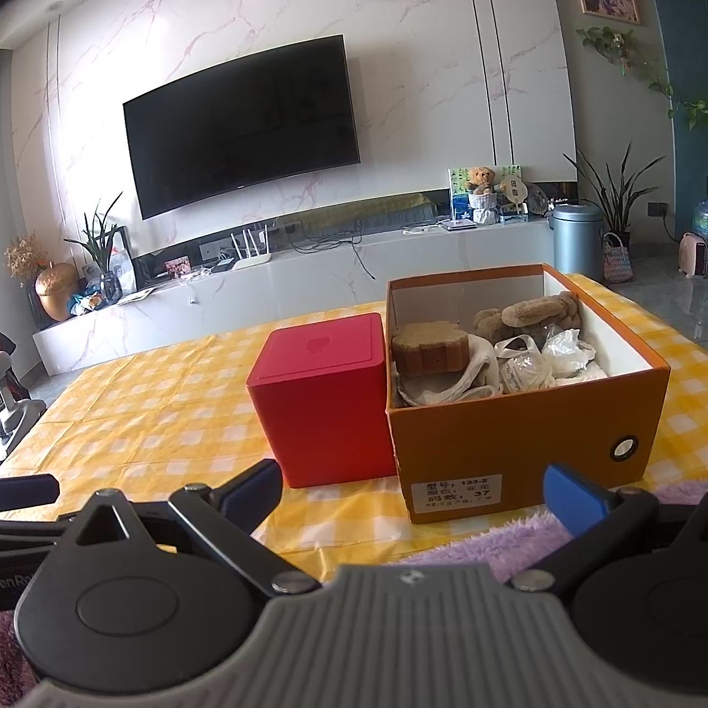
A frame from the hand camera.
Operator: Asked to hand over the right-hand one of the two as seen in the picture, which would you give, the brown plush toy or the tan sponge-like block at pixel (429,349)?
Robot: the brown plush toy
Operator: Which vertical edge of the picture, left or right, is furthest from the open orange shoebox?
Robot: left
Operator: Which of the brown plush toy or the open orange shoebox could the wrist camera touch with a longer straight move?
Robot: the brown plush toy
Operator: To look directly at the open orange shoebox, should a person sharing the camera's viewpoint turn right or left?
Robot: right
